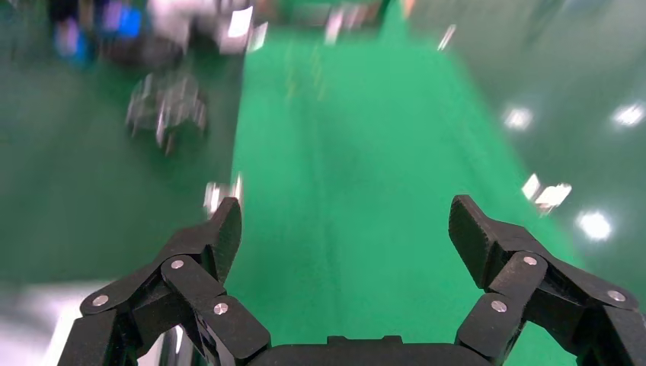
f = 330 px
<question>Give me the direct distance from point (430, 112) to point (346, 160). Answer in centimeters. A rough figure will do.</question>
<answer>23 centimeters.</answer>
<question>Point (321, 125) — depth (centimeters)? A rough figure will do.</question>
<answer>69 centimeters.</answer>
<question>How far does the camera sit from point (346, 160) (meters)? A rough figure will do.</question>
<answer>0.63 meters.</answer>
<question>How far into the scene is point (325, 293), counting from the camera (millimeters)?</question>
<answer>479 millimeters.</answer>
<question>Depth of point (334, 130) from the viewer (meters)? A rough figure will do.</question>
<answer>0.68 meters.</answer>
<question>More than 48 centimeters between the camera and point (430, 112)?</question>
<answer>Yes.</answer>
